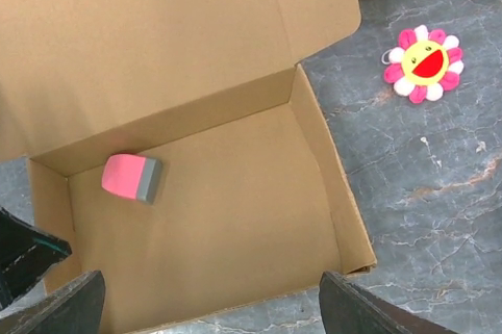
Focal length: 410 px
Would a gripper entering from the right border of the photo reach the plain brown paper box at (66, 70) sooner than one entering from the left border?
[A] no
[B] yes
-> [A]
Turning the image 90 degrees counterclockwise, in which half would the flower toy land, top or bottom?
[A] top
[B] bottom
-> [A]
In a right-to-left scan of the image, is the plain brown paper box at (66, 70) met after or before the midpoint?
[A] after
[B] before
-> [A]
